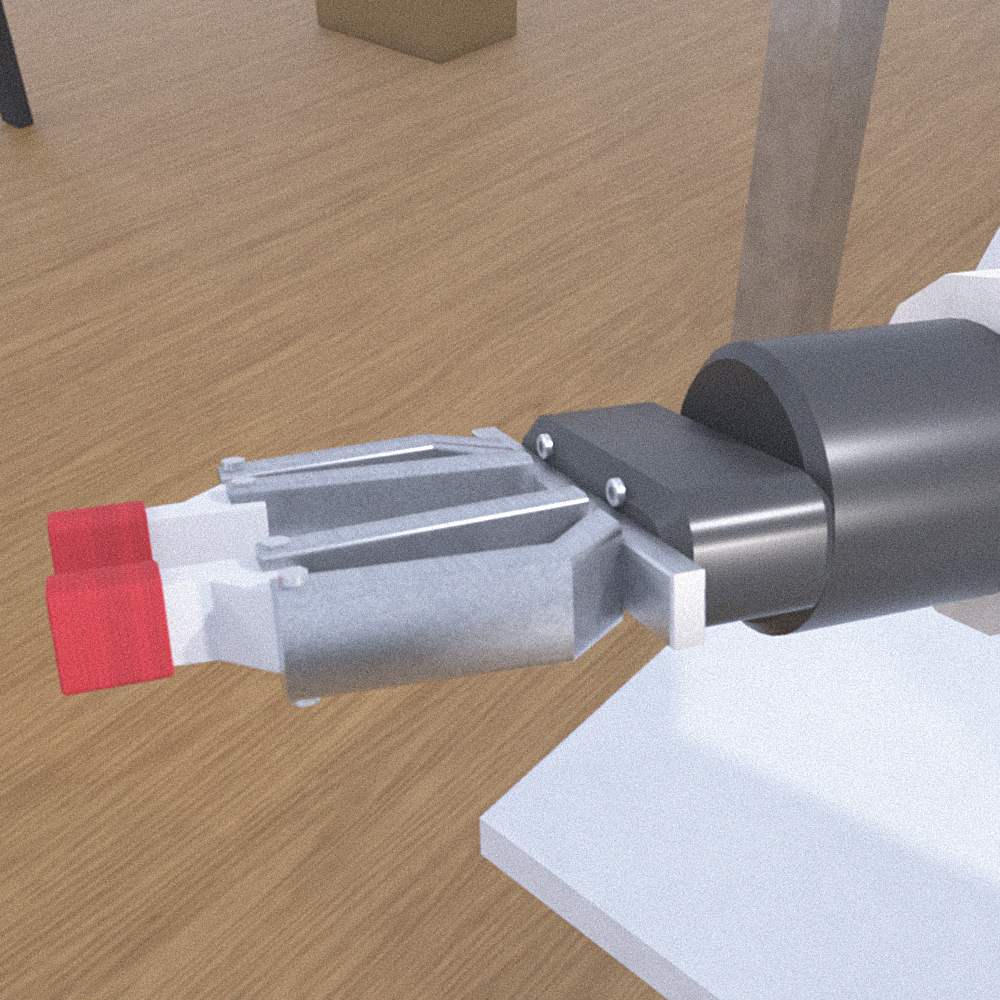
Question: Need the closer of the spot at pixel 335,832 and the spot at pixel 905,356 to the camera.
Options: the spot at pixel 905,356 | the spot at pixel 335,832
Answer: the spot at pixel 905,356

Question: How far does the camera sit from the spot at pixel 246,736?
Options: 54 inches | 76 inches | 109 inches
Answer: 54 inches

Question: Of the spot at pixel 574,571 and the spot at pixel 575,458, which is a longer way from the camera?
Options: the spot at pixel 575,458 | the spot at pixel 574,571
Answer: the spot at pixel 575,458

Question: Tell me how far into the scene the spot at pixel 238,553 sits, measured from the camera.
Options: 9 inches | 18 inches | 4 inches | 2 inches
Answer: 9 inches

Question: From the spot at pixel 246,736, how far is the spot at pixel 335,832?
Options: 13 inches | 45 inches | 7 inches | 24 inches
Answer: 7 inches

